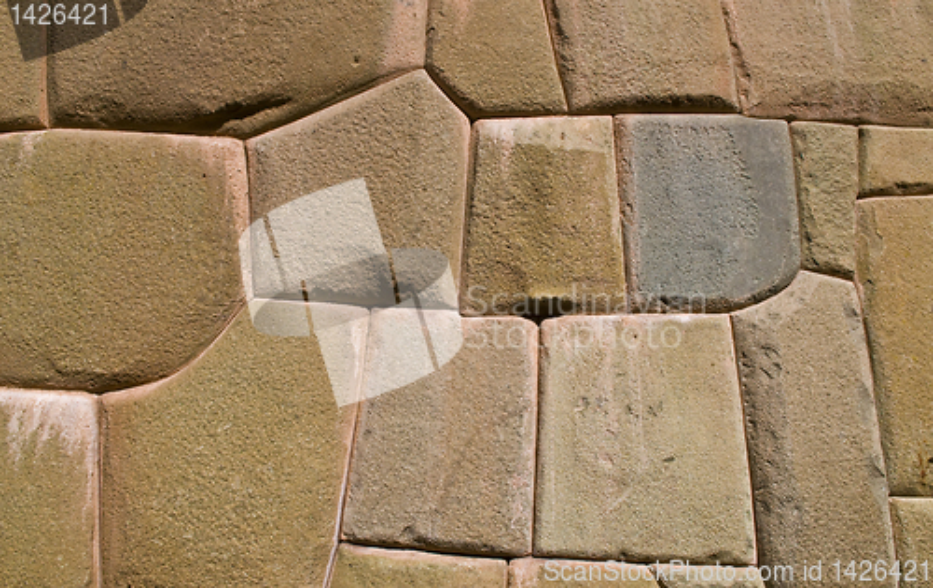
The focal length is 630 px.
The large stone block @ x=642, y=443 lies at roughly 1064 mm from the camera.
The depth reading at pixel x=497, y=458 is 1060 mm.
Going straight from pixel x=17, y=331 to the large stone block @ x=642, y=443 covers 1081 mm.
